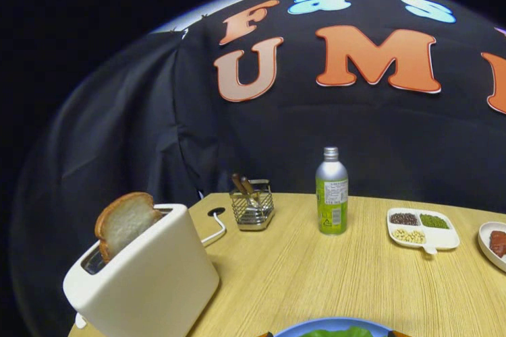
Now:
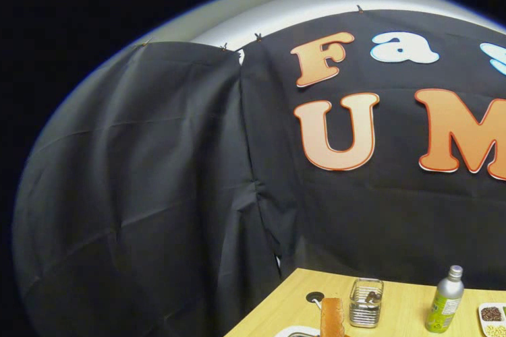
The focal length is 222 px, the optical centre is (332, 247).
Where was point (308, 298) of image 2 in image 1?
[209, 213]
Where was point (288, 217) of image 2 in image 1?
[209, 152]
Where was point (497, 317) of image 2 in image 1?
[411, 222]
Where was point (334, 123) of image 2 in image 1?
[244, 64]
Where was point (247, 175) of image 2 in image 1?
[171, 120]
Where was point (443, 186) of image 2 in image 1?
[345, 100]
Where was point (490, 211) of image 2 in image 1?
[397, 119]
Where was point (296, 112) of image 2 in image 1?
[215, 62]
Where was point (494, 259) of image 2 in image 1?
[411, 170]
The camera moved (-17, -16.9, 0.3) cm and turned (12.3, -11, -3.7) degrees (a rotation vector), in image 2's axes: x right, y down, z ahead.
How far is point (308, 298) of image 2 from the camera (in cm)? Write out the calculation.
Match in image 1: (209, 213)
Lens distortion: too large to triangulate
Depth by eye ≈ 63.5 cm
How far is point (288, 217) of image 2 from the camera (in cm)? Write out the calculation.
Match in image 1: (209, 152)
Lens distortion: too large to triangulate
Depth by eye ≈ 99.1 cm
